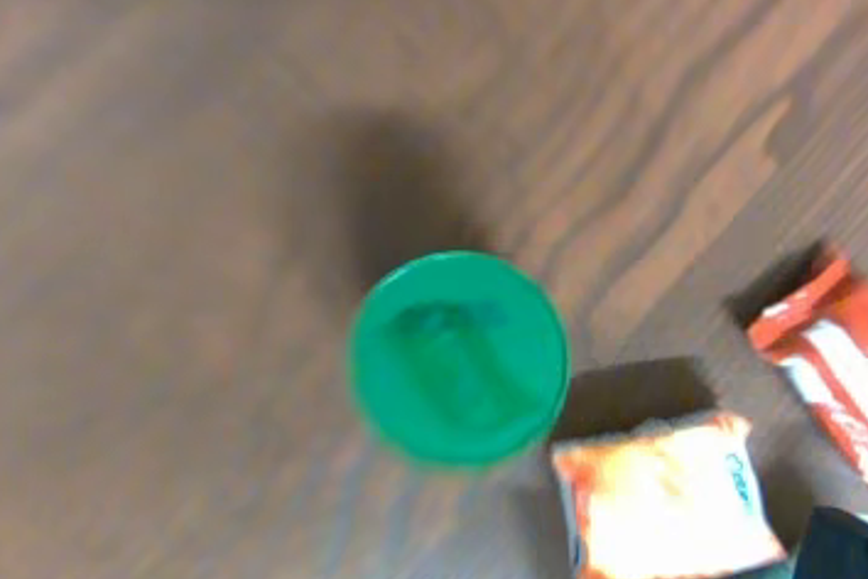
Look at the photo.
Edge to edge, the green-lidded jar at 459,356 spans 0.07 metres.
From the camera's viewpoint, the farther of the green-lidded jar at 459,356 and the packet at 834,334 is the packet.
